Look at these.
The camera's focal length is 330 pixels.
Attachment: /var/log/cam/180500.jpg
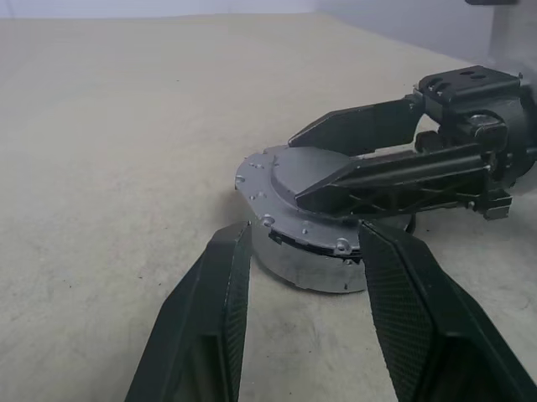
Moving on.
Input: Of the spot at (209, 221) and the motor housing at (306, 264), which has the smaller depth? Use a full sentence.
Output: Between the spot at (209, 221) and the motor housing at (306, 264), the one more in the foreground is the motor housing at (306, 264).
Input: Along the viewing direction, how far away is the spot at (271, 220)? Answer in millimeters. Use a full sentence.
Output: Relative to the camera, the spot at (271, 220) sits at a depth of 144 mm.
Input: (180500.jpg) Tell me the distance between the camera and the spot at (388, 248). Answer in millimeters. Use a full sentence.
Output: The range from the camera to the spot at (388, 248) is 79 mm.
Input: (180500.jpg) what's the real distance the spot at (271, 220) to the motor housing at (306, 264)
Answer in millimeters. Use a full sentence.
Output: The 3D distance between the spot at (271, 220) and the motor housing at (306, 264) comes to 24 mm.
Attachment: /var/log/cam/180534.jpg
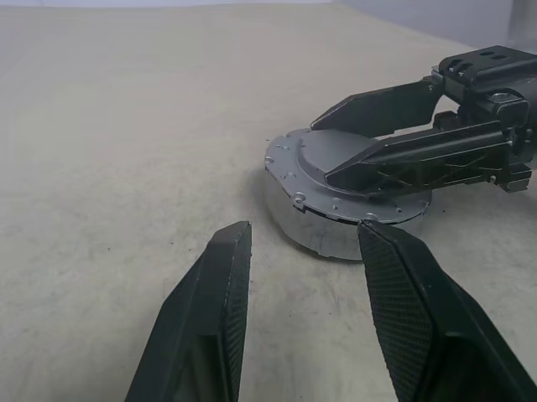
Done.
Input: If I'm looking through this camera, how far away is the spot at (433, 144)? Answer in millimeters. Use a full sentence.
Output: The distance between the lens and the spot at (433, 144) is 133 mm.
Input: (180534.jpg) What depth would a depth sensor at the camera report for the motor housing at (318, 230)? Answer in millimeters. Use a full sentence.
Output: From where the picture was taken, the motor housing at (318, 230) is about 153 mm away.
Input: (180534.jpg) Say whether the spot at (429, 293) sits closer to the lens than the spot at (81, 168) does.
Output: yes
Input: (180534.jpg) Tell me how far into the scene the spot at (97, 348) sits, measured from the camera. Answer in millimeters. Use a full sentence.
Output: The distance between the lens and the spot at (97, 348) is 124 mm.
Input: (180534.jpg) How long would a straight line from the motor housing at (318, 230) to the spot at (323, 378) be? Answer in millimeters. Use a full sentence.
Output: As the crow flies, the motor housing at (318, 230) to the spot at (323, 378) is 61 mm.
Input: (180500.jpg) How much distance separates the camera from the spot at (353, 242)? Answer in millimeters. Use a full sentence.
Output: The spot at (353, 242) has a depth from the camera of 133 mm.
